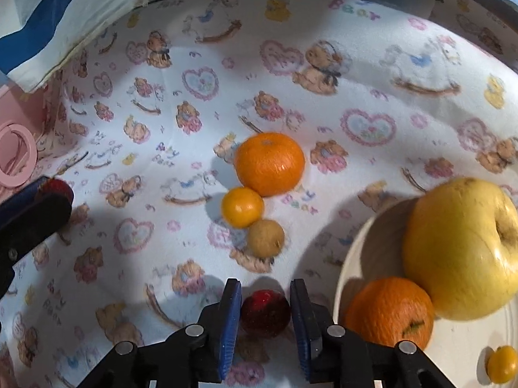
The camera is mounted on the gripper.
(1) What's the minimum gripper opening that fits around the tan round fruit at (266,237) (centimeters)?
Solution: 2.3 cm
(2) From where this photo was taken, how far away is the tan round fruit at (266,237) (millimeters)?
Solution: 139 mm
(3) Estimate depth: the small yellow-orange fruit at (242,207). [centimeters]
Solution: 14.8 cm
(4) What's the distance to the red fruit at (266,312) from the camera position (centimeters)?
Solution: 11.4 cm
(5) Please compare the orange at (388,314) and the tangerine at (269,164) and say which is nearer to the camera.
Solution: The orange
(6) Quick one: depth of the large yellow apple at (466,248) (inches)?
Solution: 3.2 in
